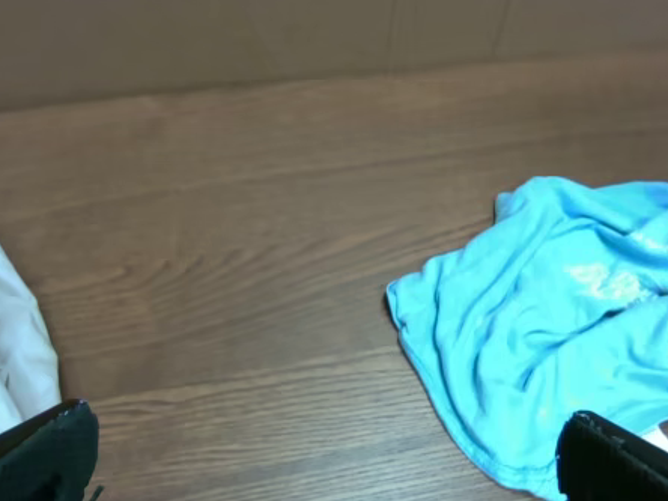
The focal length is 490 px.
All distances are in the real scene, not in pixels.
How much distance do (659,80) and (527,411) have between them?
51.8 cm

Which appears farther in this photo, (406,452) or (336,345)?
(336,345)

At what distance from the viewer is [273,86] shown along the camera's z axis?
0.605 metres

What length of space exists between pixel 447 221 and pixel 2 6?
494mm

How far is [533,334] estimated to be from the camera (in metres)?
0.391

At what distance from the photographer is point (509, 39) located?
0.631 m

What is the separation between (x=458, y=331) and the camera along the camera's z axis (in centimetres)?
38.7

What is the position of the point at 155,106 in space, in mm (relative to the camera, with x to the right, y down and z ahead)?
(-211, -171, 578)

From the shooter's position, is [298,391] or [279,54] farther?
[279,54]

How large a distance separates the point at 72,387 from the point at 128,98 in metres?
0.362

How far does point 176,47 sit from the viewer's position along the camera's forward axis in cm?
55.4

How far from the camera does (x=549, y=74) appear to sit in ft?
2.075

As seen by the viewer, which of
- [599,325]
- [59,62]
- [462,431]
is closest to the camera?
[462,431]

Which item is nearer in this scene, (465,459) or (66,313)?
(465,459)

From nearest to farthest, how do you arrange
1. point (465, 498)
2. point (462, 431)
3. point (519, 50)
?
1. point (465, 498)
2. point (462, 431)
3. point (519, 50)

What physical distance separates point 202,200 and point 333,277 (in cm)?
15.9

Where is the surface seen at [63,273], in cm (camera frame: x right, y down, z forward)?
(-24.1, 2.0, 43.2)

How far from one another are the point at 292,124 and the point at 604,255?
350 mm

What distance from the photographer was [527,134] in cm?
55.9

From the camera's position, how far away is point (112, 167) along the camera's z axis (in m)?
0.513

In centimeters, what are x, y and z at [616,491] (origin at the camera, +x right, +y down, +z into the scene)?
(4.5, 3.9, 7.7)

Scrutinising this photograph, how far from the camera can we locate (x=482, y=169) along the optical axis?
52.3 centimetres

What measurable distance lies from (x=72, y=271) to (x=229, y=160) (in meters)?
0.190
